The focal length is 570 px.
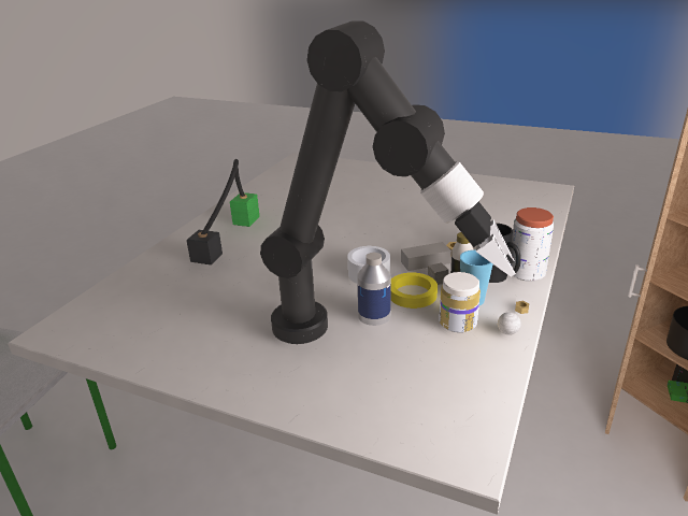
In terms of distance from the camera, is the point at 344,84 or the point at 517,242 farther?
the point at 517,242

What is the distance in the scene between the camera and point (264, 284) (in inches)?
50.45

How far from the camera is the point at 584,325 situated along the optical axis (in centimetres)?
265.9

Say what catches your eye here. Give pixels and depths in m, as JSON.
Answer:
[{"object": "ball", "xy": [509, 323], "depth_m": 1.068}, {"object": "block", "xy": [425, 256], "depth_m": 1.304}, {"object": "bottle", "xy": [373, 291], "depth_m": 1.094}]

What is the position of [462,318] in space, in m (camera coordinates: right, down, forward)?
(0.223, 0.114, 1.080)

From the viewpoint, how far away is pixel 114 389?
7.821ft

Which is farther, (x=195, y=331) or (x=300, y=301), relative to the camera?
(x=195, y=331)

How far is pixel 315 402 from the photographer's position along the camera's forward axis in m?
0.952

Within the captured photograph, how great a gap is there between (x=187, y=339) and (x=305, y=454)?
1.097 metres

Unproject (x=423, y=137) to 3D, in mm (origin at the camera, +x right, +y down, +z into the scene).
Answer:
(111, -169, 804)

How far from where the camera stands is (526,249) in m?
1.216

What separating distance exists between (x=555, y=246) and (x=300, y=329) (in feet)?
2.259

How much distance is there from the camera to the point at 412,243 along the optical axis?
1.425m

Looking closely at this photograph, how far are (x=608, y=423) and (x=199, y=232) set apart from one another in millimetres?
1605

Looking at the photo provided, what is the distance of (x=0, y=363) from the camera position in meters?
1.828

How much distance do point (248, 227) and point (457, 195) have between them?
0.816 meters

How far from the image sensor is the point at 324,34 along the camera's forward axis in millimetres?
787

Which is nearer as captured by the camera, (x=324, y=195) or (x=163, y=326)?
(x=324, y=195)
